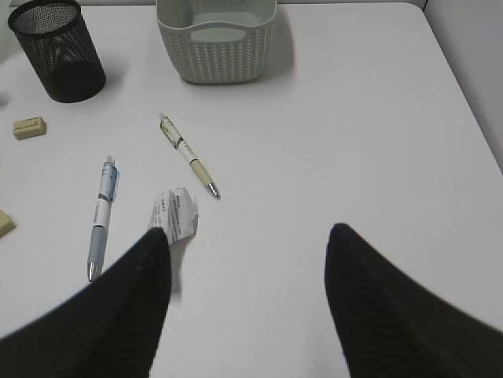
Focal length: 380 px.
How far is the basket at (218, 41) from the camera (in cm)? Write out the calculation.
Physical size ≈ 13.2 cm
Opposite edges: (163, 41), (273, 41)
Apparent size = 273 - 163 = 110 px
Distance from the camera = focal length · physical size / apparent size = 380 · 13.2 / 110 = 45.6 cm
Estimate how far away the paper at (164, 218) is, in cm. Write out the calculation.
Physical size ≈ 4.9 cm
Opposite edges: (148, 226), (194, 206)
Apparent size = √((194 - 148)² + (226 - 206)²) = 50 px
Distance from the camera = focal length · physical size / apparent size = 380 · 4.9 / 50 = 37.2 cm
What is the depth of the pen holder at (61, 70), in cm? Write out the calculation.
Physical size ≈ 7.3 cm
Opposite edges: (30, 60), (90, 38)
Apparent size = √((90 - 30)² + (60 - 38)²) = 64 px
Distance from the camera = focal length · physical size / apparent size = 380 · 7.3 / 64 = 43.3 cm
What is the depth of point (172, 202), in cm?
35.9
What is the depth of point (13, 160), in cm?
44.4
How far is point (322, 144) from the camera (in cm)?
44.9
